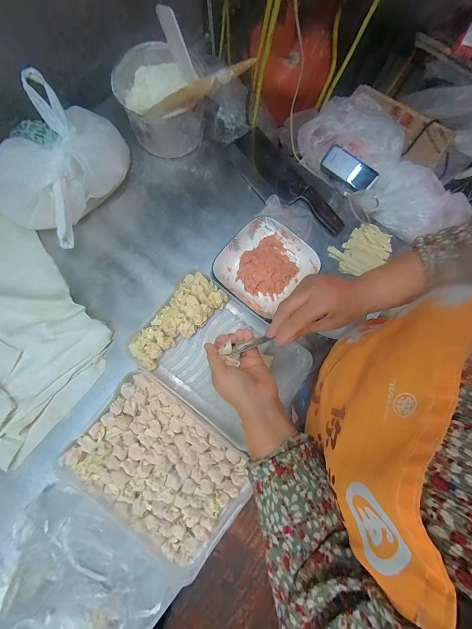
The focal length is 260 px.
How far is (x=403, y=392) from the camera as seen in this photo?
0.20 meters

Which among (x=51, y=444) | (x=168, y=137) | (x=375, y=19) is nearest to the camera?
(x=51, y=444)

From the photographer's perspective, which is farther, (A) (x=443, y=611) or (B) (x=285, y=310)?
(B) (x=285, y=310)

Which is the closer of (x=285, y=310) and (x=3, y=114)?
(x=285, y=310)

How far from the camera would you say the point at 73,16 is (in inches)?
21.13

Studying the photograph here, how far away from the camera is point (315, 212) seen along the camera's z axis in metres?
0.58

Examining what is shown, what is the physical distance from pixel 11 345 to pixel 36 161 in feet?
1.07

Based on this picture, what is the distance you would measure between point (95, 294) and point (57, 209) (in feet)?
0.54

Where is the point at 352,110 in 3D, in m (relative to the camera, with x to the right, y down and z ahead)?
(0.296, -0.516, 0.670)

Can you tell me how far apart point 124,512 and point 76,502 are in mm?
80

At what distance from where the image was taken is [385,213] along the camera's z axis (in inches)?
23.47

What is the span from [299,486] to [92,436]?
37.9 centimetres

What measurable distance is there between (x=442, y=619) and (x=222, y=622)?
1413 mm

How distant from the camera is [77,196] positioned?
49.6 centimetres

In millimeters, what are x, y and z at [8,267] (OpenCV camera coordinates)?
(-466, -97, 543)

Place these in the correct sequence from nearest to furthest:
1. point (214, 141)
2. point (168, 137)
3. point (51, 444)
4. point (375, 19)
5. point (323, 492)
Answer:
point (323, 492)
point (51, 444)
point (168, 137)
point (214, 141)
point (375, 19)

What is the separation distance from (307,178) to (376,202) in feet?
0.58

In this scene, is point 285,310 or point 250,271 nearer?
point 285,310

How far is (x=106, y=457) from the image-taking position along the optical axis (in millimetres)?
467

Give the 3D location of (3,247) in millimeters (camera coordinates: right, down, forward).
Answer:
(-485, -139, 552)

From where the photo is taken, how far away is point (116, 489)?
1.507 ft

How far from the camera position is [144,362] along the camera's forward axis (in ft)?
1.62

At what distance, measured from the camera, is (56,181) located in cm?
45.8
